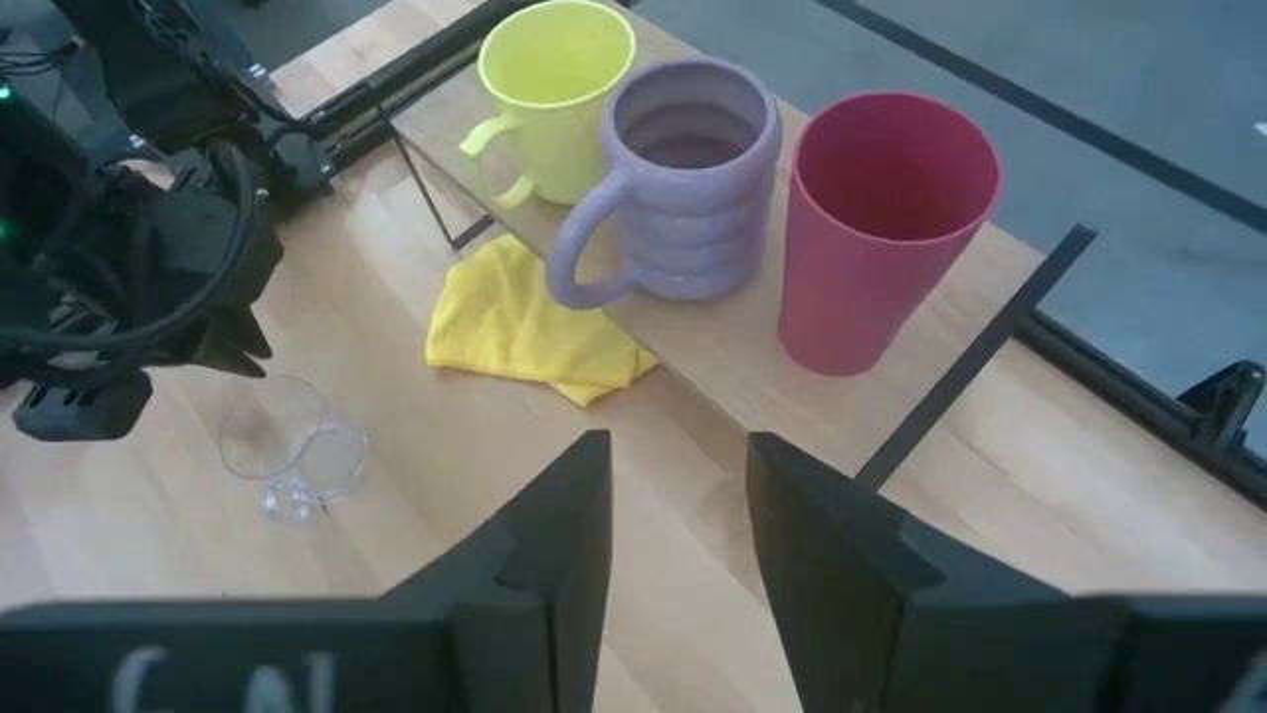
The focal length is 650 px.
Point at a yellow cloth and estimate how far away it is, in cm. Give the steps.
Location: (503, 333)
Opposite edges: (445, 278), (589, 402)
Span in the image = sqrt((589 - 445)^2 + (402 - 278)^2) = 190 px
Real span: about 16.0 cm
Distance from the camera = focal length * real span / span in the image = 650 * 16.0 / 190 = 54.7 cm
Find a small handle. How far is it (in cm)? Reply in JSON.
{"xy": [499, 125], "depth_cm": 34.7}
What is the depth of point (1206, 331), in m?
1.35
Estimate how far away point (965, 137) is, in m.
0.25
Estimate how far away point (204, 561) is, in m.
0.48
